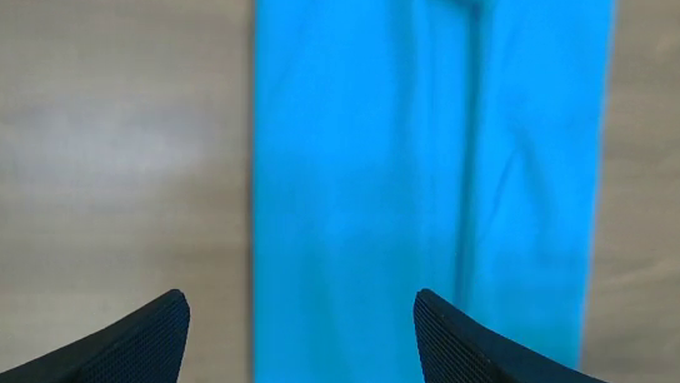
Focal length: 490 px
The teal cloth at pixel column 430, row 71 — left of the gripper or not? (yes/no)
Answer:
No.
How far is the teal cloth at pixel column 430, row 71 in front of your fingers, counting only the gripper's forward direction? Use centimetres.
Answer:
17.6 centimetres.
